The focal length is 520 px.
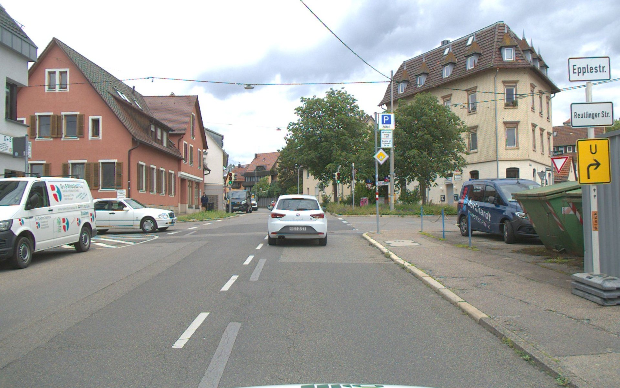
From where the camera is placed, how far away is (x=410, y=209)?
34070mm

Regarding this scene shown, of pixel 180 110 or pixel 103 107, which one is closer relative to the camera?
pixel 103 107

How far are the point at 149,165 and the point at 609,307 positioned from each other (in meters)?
30.6

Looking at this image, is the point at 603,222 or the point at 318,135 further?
the point at 318,135

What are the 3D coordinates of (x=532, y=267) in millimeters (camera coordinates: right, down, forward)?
(4059, 1362, 9710)

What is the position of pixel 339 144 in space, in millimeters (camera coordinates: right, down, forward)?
(2273, -4195, 49335)

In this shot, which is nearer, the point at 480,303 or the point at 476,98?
the point at 480,303

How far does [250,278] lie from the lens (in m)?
9.39

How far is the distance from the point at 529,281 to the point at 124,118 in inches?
1098

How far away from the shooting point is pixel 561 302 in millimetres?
6826

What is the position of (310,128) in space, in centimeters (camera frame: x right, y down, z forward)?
(-44, -533, 4710)

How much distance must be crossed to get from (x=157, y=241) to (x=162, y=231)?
5622mm

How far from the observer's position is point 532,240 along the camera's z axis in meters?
14.9

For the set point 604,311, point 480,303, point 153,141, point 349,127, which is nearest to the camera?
point 604,311

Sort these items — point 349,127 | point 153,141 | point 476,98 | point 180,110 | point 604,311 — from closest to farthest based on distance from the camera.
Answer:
point 604,311 → point 153,141 → point 180,110 → point 476,98 → point 349,127

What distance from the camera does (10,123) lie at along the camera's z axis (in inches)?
713

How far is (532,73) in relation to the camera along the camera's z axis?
45.3 m

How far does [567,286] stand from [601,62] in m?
3.09

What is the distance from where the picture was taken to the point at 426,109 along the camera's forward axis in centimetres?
3680

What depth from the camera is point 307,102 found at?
154 ft

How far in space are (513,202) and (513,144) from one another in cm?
3136

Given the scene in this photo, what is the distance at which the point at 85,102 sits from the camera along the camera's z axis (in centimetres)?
3083

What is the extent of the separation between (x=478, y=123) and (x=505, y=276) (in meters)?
38.6
